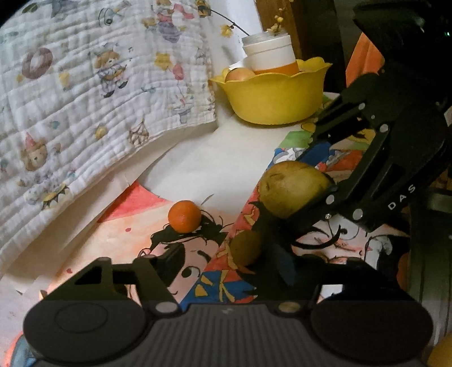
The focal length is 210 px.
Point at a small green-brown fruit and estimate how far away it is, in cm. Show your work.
Pixel: (247, 247)
Edges: (230, 253), (262, 244)
Size in pixels = sqrt((262 - 230)^2 + (253 - 244)^2) = 33 px
Real size: about 2.6 cm
Depth = focal length * real size / size in pixels = 210 * 2.6 / 33 = 16.5 cm
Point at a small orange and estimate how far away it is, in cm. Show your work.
Pixel: (184, 216)
Edges: (167, 217), (201, 217)
Size in pixels = 201 - 167 = 34 px
Real size: about 3.4 cm
Depth = focal length * real size / size in pixels = 210 * 3.4 / 34 = 21.0 cm
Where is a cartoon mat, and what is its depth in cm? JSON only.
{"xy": [197, 254], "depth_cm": 18.6}
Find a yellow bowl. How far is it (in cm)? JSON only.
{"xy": [274, 95], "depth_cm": 27.8}
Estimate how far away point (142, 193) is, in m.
0.27
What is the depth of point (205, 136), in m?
0.37
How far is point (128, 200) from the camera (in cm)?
25.4
